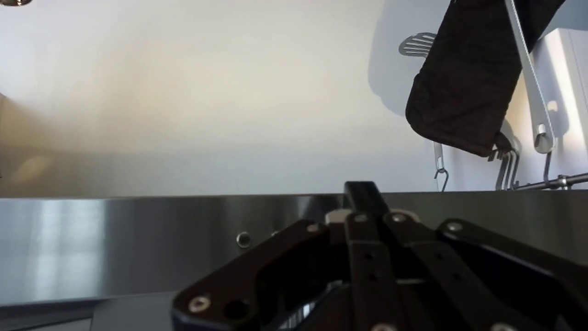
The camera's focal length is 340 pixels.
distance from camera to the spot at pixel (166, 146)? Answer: roughly 66.2 centimetres
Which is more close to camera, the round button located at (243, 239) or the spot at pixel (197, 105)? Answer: the round button located at (243, 239)
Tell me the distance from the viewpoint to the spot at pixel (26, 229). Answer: roughly 16.5 centimetres
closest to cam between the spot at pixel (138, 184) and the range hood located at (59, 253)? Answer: the range hood located at (59, 253)
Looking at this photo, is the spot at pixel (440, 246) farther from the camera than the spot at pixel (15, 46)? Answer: no
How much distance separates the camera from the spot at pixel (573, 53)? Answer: roughly 48.4 centimetres
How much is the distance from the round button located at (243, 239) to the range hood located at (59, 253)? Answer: roughly 8.9 centimetres
